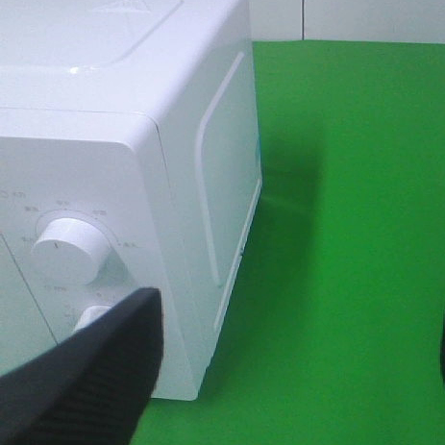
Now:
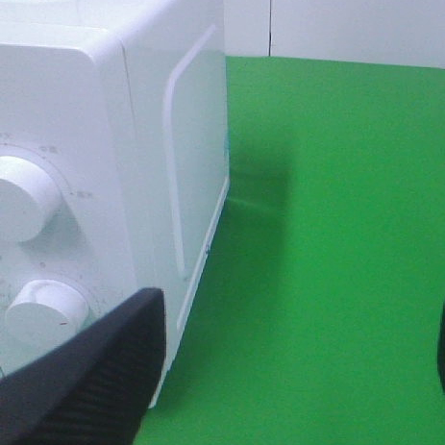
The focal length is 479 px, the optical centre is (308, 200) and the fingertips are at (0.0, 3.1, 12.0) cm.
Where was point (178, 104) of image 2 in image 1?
[208, 144]
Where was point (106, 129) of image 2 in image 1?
[144, 198]
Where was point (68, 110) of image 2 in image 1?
[113, 184]
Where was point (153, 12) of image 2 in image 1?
[182, 77]
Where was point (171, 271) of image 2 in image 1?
[207, 283]
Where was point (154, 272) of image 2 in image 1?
[191, 293]
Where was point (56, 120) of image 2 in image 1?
[104, 192]
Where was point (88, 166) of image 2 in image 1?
[131, 225]
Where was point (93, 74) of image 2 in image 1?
[132, 158]
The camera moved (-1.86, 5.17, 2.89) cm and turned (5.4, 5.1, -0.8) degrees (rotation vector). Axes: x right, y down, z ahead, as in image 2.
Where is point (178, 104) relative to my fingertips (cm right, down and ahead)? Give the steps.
Same point in image 1: (208, 144)
Lens distortion: small
With the camera's turn undone = (208, 144) rotated by (-5.4, -5.1, 0.8) degrees = (164, 187)
Parallax in y = 187 - 104 = 83 px
Pixels from centre = 187 - 200 = -13 px
Depth = (focal length * move down - pixels from centre * move ahead) / parallax = (479 * 5.17 - (-13) * 2.89) / 83 = (2476.43 - (-37.57)) / 83 = 2514 / 83 = 30.3 cm
Right of the camera = (x - centre x) * depth / focal length = (178 - 308) * 30.3 / 479 = -8.2 cm
Down from the camera = (y - centre y) * depth / focal length = (104 - 200) * 30.3 / 479 = -6.1 cm
From the fingertips = (right, down, depth) - fingertips = (-8.2, -6.1, 30.3) - (0.0, 3.1, 12.0) = (-8.2, -9.2, 18.3) cm
Between the fingers? no
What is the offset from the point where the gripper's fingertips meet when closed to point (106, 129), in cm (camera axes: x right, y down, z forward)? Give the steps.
Same point in image 1: (144, 198)
Lens distortion: small
With the camera's turn undone = (144, 198) rotated by (-5.4, -5.1, 0.8) degrees = (94, 241)
Parallax in y = 241 - 129 = 112 px
Pixels from centre = 241 - 200 = 41 px
Depth = (focal length * move down - pixels from centre * move ahead) / parallax = (479 * 5.17 - 41 * 2.89) / 112 = (2476.43 - 118.49) / 112 = 2357.94 / 112 = 21.1 cm
Right of the camera = (x - centre x) * depth / focal length = (106 - 308) * 21.1 / 479 = -8.9 cm
Down from the camera = (y - centre y) * depth / focal length = (129 - 200) * 21.1 / 479 = -3.1 cm
From the fingertips = (right, down, depth) - fingertips = (-8.9, -3.1, 21.1) - (0.0, 3.1, 12.0) = (-8.9, -6.2, 9.1) cm
Between the fingers? no
